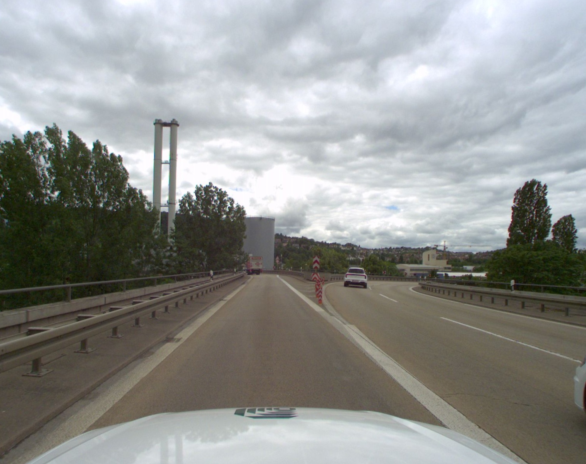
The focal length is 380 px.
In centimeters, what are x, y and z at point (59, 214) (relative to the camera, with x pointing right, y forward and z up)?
(-2580, 3938, 186)

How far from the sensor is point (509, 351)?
288 inches

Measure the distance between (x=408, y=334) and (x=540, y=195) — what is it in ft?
205

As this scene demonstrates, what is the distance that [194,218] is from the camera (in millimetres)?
45206

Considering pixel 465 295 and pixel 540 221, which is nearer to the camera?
pixel 465 295

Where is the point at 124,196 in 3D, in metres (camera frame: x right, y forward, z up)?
(-21.06, 45.52, 4.31)

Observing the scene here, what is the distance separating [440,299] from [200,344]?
18781mm

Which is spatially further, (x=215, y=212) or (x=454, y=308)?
(x=215, y=212)

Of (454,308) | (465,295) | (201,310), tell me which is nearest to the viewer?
(201,310)

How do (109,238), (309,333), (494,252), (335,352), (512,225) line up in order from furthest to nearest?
(512,225)
(494,252)
(109,238)
(309,333)
(335,352)

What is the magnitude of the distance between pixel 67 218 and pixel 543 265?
58.8 metres

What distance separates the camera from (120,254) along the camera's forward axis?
146 feet

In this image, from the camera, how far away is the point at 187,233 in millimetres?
44687

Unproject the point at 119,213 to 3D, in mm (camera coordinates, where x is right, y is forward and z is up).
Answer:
(-20892, 43457, 2201)

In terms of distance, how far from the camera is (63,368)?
4.80 m

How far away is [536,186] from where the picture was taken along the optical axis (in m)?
60.9

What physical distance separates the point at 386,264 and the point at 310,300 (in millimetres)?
59151

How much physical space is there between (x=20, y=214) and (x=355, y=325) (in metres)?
42.9

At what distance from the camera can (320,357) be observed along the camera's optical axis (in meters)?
6.12

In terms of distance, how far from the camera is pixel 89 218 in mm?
48721

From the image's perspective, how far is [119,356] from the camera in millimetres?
5661

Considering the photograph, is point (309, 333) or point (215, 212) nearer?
point (309, 333)

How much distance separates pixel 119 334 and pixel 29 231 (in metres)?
39.6
